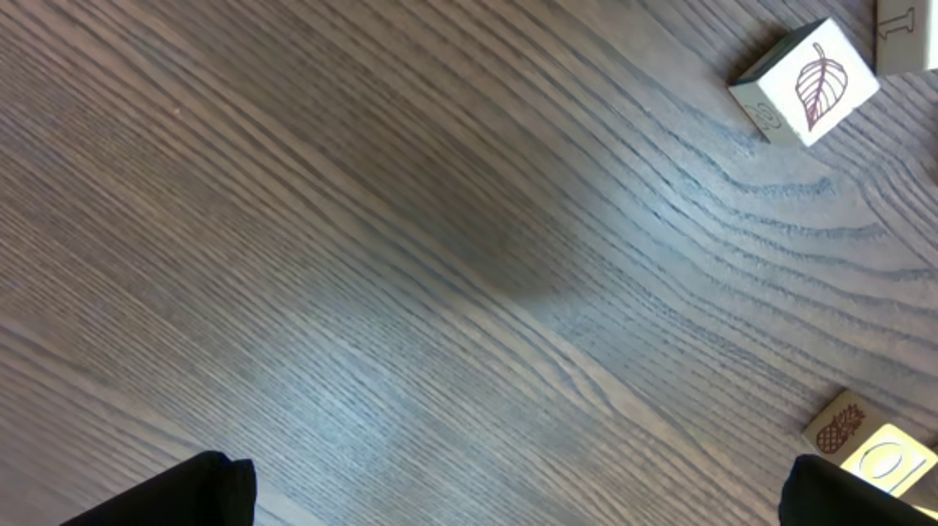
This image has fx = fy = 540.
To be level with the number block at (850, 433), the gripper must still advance 10.6 cm.
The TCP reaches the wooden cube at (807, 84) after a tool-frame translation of 10.5 cm right, 5.8 cm up and 12.0 cm forward.
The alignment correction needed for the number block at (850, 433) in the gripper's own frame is 15.1 cm right and 7.9 cm down.
